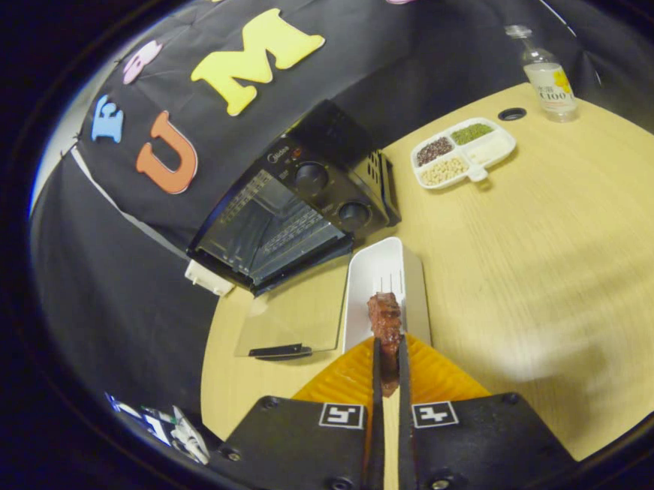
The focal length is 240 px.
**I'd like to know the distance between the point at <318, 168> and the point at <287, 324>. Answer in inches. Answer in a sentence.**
From the point at <318, 168> to the point at <287, 324> it is 11 inches.

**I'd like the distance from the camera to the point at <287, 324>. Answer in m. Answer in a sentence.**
In camera coordinates, the point at <287, 324> has a depth of 0.38 metres.

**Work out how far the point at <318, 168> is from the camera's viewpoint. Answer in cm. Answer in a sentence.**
The z-distance from the camera to the point at <318, 168> is 24 centimetres.

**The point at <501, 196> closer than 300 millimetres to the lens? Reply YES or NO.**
YES

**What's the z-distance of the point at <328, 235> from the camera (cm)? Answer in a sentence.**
The distance from the camera to the point at <328, 235> is 36 centimetres.

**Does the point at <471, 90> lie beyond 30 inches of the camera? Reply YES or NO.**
NO

